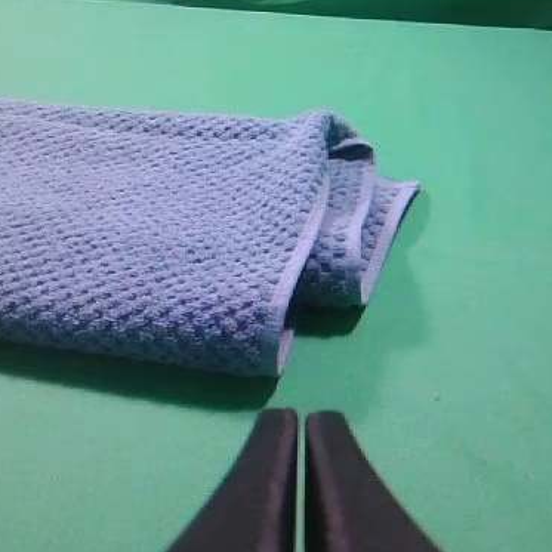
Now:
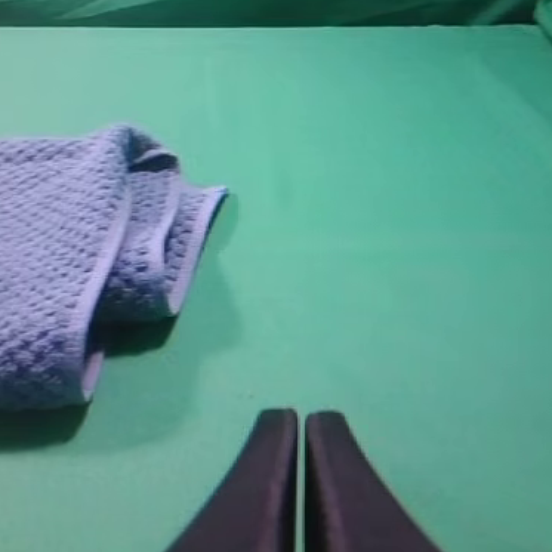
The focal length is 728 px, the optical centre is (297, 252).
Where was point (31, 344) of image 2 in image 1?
[236, 312]
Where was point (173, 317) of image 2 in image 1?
[362, 307]
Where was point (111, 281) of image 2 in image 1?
[309, 263]
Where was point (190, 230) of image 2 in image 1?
[381, 222]
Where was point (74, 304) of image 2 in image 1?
[277, 280]
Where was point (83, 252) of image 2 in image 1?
[285, 231]
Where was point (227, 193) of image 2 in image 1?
[418, 189]
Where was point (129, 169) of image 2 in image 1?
[328, 155]
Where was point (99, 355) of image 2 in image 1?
[290, 333]
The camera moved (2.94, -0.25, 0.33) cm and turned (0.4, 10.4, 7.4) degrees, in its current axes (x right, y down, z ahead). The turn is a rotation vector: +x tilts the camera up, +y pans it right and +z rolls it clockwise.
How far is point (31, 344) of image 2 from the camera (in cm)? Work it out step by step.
Same point in image 1: (236, 312)
Lens distortion: small
With the camera's turn undone = (236, 312) rotated by (-0.4, -10.4, -7.4) degrees = (109, 335)
Shift in x = 109 - 31 = 78 px
Pixels from centre = 109 - 297 = -188 px
Depth = (focal length × move right - pixels from centre × move ahead) / shift = (728 × 2.94 - (-188) × 0.33) / 78 = (2140.32 - (-62.04)) / 78 = 2202.36 / 78 = 28.2 cm
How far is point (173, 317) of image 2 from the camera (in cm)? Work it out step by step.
Same point in image 1: (362, 307)
Lens distortion: small
With the camera's turn undone = (362, 307) rotated by (-0.4, -10.4, -7.4) degrees = (237, 312)
Shift in x = 237 - 173 = 64 px
Pixels from centre = 237 - 297 = -60 px
Depth = (focal length × move right - pixels from centre × move ahead) / shift = (728 × 2.94 - (-60) × 0.33) / 64 = (2140.32 - (-19.8)) / 64 = 2160.12 / 64 = 33.8 cm
